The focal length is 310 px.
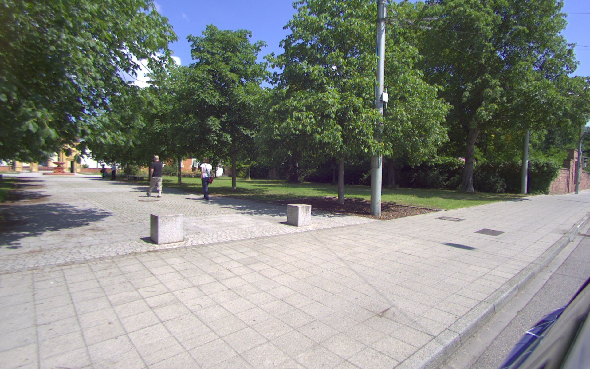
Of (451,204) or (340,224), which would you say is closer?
(340,224)

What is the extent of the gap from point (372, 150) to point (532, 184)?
20.0m

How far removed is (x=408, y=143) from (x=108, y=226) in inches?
364

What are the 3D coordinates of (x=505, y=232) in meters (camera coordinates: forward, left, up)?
(7.59, -5.33, -1.22)

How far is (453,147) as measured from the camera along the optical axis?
33363mm

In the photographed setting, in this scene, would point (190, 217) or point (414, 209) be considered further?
point (414, 209)

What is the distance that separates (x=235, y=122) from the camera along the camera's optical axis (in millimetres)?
17652

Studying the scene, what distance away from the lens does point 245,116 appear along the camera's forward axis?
16.7 meters

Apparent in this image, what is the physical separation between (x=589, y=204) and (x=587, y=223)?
772 centimetres

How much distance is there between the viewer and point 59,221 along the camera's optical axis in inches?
292

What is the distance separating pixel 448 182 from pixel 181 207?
22.9 meters

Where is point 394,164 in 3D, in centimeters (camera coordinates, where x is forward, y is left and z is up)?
(2462, -836, 125)

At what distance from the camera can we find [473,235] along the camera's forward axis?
23.2ft

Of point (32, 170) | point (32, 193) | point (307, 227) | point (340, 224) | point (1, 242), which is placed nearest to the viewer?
point (1, 242)

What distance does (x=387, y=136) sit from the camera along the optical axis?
37.2ft

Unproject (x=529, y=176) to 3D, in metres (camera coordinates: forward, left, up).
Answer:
(21.91, -17.13, 0.31)

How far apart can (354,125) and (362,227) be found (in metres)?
3.07

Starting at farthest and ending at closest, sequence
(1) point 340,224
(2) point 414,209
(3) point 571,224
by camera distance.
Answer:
(2) point 414,209, (3) point 571,224, (1) point 340,224

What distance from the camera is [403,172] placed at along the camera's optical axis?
2953cm

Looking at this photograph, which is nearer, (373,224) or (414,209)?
(373,224)

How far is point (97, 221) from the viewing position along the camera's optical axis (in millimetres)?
7523

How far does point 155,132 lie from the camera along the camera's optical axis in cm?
2417

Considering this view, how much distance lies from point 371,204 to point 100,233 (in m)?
7.87
